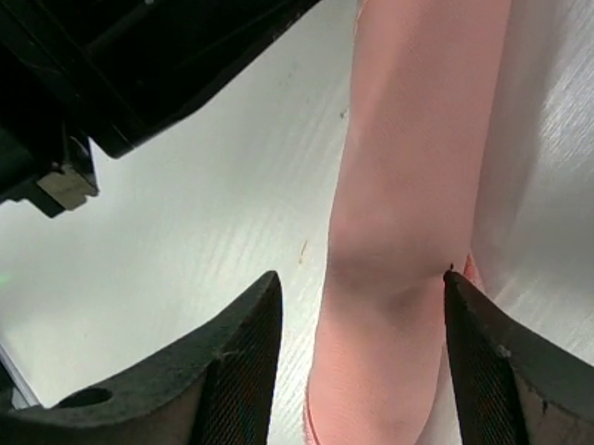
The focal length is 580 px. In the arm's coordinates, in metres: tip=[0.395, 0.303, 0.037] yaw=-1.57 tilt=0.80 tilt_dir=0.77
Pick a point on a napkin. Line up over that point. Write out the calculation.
Napkin: at (410, 215)
Where the gripper would land: (363, 266)
Error right in the image ~ 0.010 m
Error up in the image ~ 0.015 m
Image right, in the arm's axes = (cos(yaw), sin(yaw)) = (cos(-1.57), sin(-1.57)) = (0.001, -1.000)
Image up, in the arm's axes = (-sin(yaw), cos(yaw)) = (1.000, 0.001)
Move = error right * image right + error up * image up = 0.010 * (0.001, -1.000) + 0.015 * (1.000, 0.001) = (0.015, -0.010) m
Target = tip + move = (0.395, 0.303) + (0.015, -0.010) = (0.410, 0.293) m
Length of the move = sqrt(0.015**2 + (-0.010)**2) = 0.018 m
Lined up already (within 0.02 m)? 0.018 < 0.02, so yes
